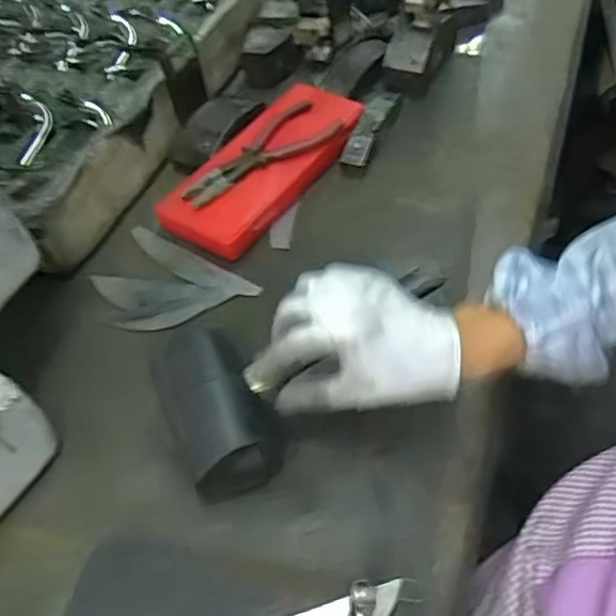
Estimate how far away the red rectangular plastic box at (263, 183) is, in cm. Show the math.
Edge pixels: (337, 93), (189, 242)
True size ≈ 22.8 cm
Size in the image = √((337 - 189)² + (242 - 93)²) = 210 px
Focal length ≈ 630 px
Distance from the camera = focal length · true size / size in the image = 630 · 22.8 / 210 = 68.4 cm
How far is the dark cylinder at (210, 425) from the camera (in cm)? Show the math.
Edge pixels: (185, 329), (251, 491)
True size ≈ 13.0 cm
Size in the image = √((251 - 185)² + (491 - 329)²) = 175 px
Distance from the camera = focal length · true size / size in the image = 630 · 13.0 / 175 = 46.8 cm
